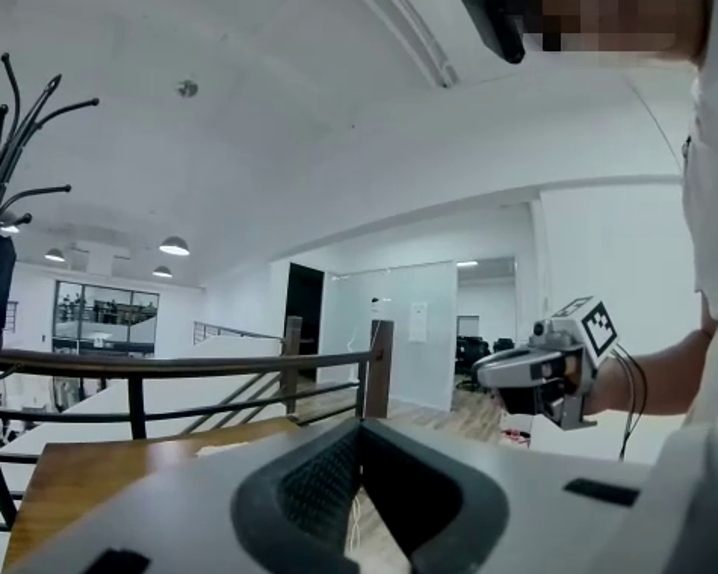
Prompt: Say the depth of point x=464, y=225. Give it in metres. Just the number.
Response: 3.53

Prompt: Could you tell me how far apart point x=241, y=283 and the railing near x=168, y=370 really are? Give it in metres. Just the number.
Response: 4.26

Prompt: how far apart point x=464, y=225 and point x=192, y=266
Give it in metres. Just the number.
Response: 6.88

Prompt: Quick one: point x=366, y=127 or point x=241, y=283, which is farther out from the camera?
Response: point x=241, y=283

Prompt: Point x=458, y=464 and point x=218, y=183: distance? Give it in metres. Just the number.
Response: 4.65

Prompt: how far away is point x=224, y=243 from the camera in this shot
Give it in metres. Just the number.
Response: 4.71

